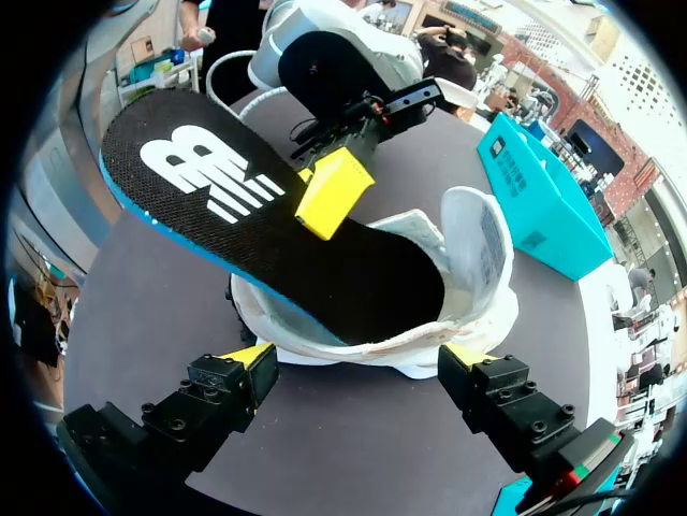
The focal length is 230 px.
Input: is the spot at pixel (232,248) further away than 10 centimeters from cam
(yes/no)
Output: no
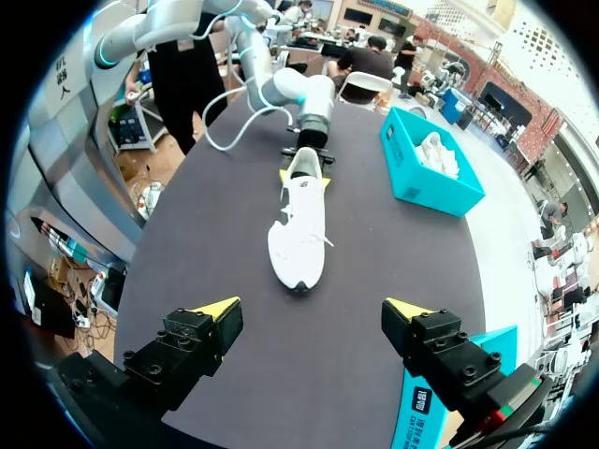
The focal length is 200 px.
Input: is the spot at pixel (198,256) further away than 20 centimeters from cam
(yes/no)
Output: yes
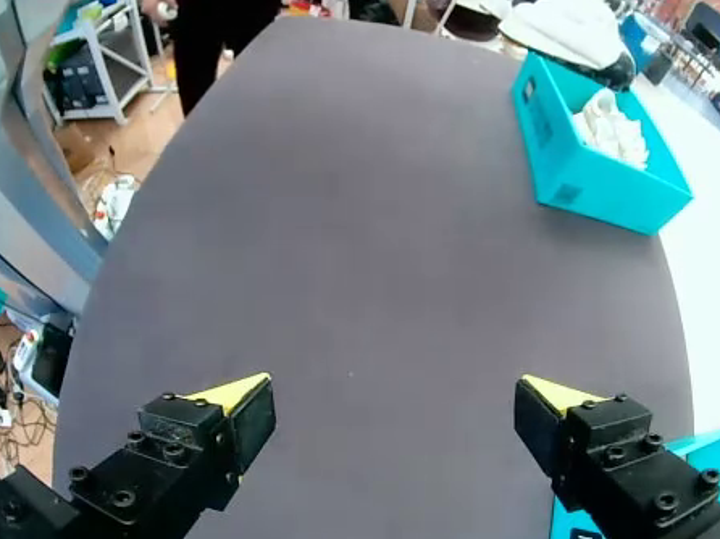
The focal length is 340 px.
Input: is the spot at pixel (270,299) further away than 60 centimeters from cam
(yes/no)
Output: no
